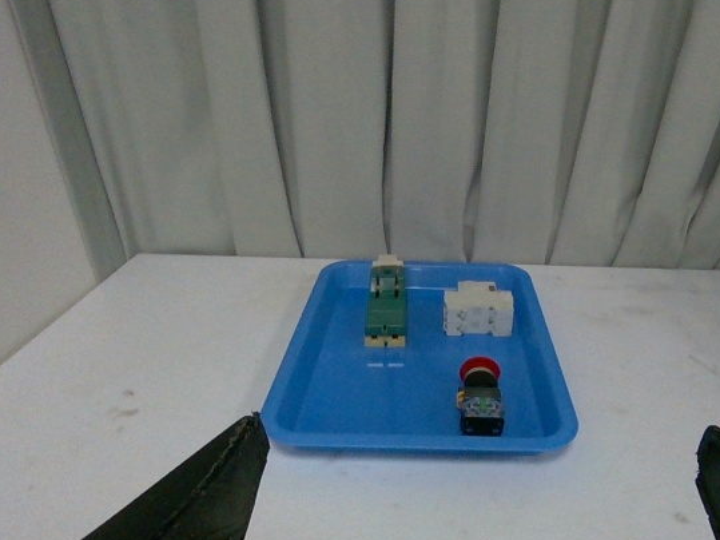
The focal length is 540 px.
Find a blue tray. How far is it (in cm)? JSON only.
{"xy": [333, 398], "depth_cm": 50.7}
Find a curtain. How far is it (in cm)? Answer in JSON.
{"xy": [333, 112], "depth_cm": 63.2}
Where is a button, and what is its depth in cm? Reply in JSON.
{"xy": [480, 398], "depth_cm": 46.1}
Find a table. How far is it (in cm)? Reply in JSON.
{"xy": [628, 515], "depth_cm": 40.1}
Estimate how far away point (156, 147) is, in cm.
66.1
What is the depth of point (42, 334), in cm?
59.0
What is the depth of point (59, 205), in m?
0.63
